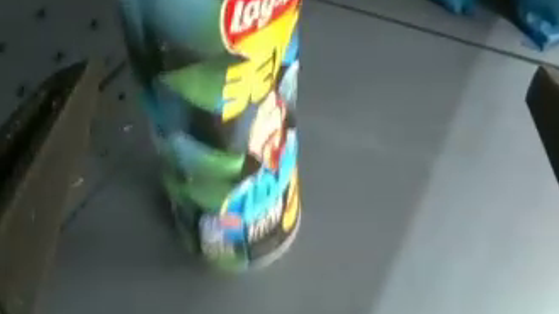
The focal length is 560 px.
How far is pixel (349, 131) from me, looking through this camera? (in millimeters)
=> 316 mm
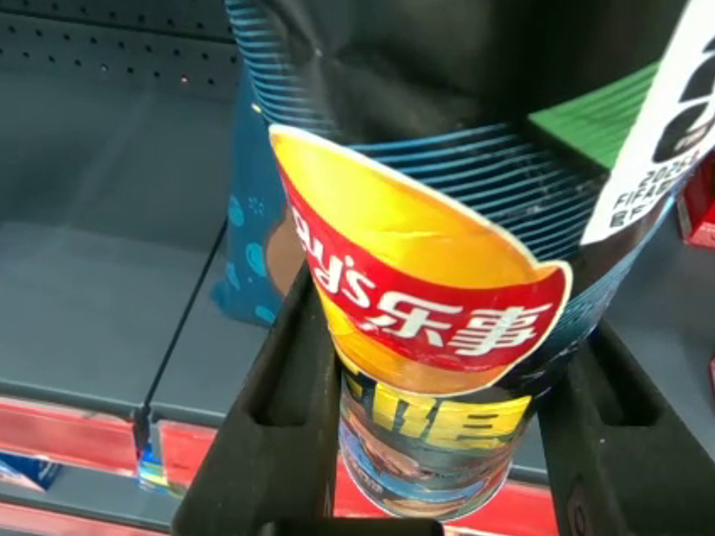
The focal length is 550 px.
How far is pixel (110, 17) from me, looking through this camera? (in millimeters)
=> 441 mm
